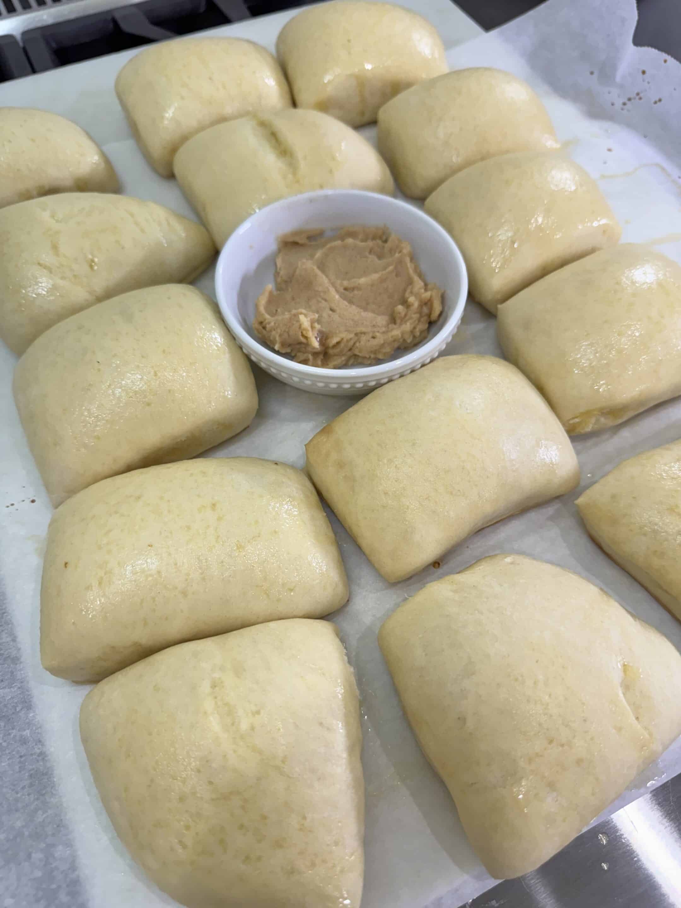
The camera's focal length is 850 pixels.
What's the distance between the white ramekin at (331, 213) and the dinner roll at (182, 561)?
about 0.140 m

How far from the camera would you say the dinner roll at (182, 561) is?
about 0.241 m

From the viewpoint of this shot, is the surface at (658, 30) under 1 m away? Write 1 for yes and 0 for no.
1

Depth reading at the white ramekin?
about 0.306 m

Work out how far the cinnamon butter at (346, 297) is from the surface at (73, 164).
about 0.119 m

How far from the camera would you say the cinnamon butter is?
about 0.290 m

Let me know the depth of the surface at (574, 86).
about 0.370 m

